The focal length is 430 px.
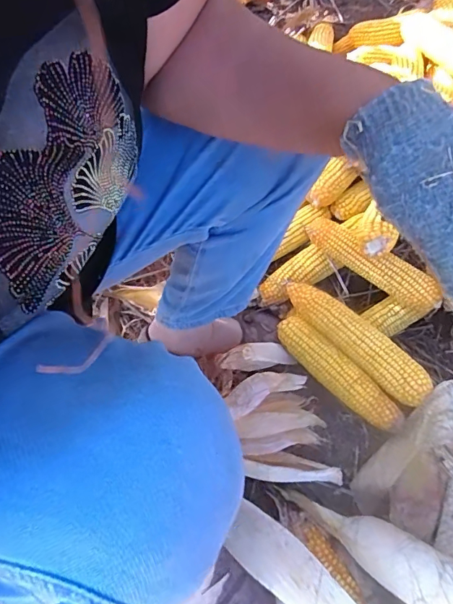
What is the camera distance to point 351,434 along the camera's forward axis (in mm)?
607

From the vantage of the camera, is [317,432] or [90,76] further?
[317,432]

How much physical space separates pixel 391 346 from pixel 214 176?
1.235 ft

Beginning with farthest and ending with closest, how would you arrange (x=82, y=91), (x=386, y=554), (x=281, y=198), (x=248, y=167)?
(x=386, y=554), (x=281, y=198), (x=248, y=167), (x=82, y=91)

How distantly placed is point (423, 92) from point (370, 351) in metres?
0.437

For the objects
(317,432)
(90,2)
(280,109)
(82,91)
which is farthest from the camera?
(317,432)

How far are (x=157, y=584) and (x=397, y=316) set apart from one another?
1.851 feet

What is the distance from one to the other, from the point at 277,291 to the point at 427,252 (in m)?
0.476

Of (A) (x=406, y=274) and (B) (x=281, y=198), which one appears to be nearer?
(B) (x=281, y=198)

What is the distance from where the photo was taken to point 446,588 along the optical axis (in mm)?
438

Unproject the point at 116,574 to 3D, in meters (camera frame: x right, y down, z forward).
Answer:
(-0.042, 0.103, 0.173)

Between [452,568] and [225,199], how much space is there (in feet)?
1.382

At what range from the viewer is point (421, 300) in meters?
0.625

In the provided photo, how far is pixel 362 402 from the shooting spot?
59.8cm

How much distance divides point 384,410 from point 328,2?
103.4 cm

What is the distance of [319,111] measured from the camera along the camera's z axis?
10.80 inches

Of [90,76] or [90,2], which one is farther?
[90,76]

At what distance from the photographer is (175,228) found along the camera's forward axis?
410 millimetres

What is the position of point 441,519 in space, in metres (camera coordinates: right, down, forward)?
(0.245, 0.245, 0.516)

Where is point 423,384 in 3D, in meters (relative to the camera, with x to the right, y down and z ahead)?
(0.261, 0.106, 0.581)

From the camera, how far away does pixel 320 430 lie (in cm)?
60.3

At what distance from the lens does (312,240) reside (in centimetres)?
66.8

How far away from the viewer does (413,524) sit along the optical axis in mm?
513
